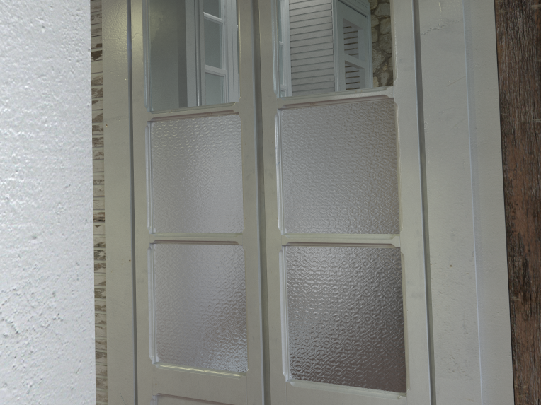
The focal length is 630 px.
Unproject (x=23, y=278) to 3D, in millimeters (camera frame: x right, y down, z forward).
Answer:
(-127, 39, 335)

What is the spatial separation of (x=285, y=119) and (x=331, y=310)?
582mm

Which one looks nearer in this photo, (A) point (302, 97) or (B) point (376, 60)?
(B) point (376, 60)

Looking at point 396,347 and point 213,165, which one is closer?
point 396,347

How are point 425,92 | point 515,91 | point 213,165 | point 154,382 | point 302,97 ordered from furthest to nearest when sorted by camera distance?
1. point 154,382
2. point 213,165
3. point 302,97
4. point 425,92
5. point 515,91

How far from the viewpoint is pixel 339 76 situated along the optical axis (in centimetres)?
179

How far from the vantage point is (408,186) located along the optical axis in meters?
1.69

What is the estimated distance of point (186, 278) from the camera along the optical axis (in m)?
2.09

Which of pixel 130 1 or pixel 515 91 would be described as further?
pixel 130 1

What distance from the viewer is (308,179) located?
6.08 feet

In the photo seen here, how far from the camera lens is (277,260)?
6.24ft

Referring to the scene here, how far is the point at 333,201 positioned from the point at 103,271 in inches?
36.4

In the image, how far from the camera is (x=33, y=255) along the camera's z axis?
340 millimetres

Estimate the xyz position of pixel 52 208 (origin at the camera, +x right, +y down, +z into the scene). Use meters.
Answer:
(-0.12, 0.00, 0.35)

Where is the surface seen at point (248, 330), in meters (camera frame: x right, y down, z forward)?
(-0.07, 0.39, 1.96)

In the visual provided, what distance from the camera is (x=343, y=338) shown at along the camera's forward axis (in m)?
1.82

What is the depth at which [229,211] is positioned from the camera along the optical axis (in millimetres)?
2000

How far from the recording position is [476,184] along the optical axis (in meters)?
1.61

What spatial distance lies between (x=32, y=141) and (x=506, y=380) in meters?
1.53

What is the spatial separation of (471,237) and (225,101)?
2.85 feet

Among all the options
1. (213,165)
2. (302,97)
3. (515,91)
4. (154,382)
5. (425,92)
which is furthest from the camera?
(154,382)

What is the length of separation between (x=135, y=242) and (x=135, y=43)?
2.24ft

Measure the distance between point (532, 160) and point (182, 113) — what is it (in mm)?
1099
